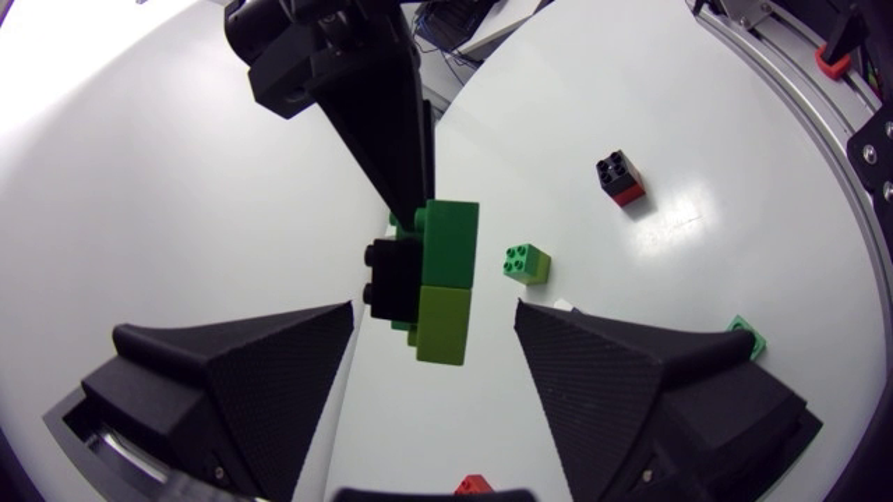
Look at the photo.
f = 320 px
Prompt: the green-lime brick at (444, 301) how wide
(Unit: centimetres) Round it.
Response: 2 centimetres

